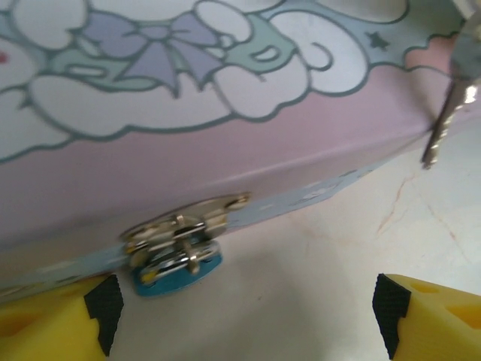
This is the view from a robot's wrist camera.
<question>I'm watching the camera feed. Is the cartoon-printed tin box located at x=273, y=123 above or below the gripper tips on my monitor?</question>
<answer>above</answer>
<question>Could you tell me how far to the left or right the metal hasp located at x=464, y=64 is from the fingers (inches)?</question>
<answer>1.7 inches right</answer>
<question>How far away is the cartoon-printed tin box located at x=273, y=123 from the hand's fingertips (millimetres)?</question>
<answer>61 millimetres</answer>
